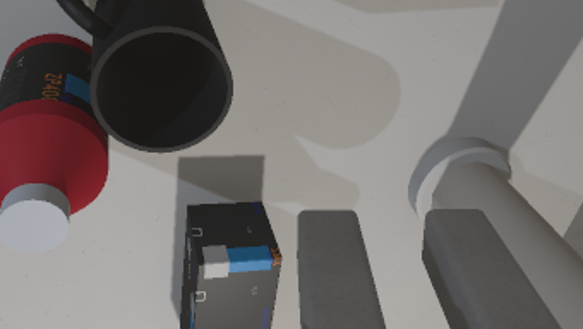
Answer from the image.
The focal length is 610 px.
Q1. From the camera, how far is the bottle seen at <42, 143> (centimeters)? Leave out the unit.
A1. 29.3

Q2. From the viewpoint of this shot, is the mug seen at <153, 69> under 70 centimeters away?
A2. Yes

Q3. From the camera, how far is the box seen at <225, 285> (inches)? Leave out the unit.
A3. 17.6

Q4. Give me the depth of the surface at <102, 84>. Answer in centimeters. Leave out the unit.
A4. 33.4

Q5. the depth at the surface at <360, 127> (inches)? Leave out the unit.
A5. 19.2

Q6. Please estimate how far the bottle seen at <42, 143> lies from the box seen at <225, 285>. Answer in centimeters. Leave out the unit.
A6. 19.5

